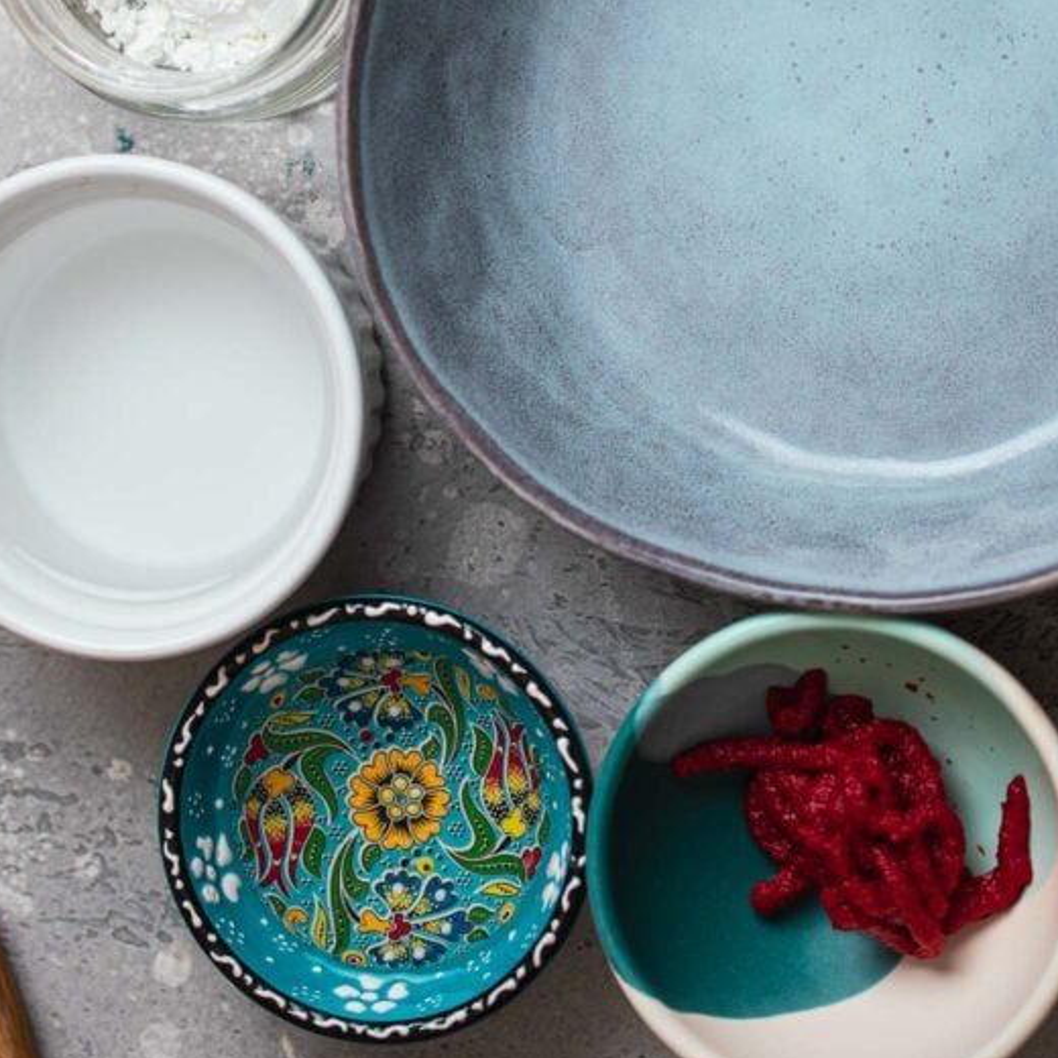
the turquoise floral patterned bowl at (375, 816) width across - 8 centimetres
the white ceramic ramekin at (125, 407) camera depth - 57 centimetres
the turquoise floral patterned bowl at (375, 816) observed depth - 56 centimetres
